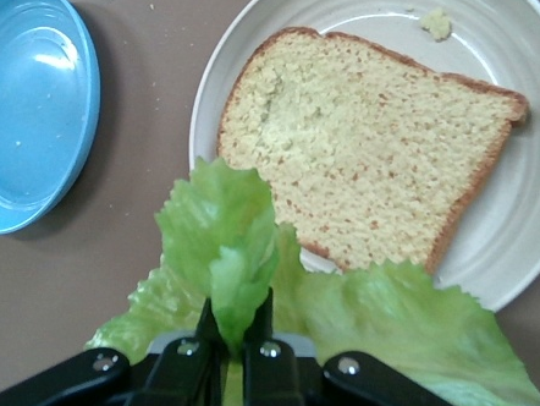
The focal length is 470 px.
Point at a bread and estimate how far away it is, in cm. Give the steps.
Location: (375, 147)
Opposite edges: (224, 109), (474, 196)
Apparent size = √((474 − 224)² + (196 − 109)²) = 265 px
Real size ≈ 14.1 cm
Distance = focal length × real size ÷ apparent size = 470 × 14.1 ÷ 265 = 25.0 cm
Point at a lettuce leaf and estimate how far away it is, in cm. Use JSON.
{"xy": [226, 251], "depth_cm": 13.8}
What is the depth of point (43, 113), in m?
0.379
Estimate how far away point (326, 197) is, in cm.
24.0
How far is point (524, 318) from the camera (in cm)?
21.5
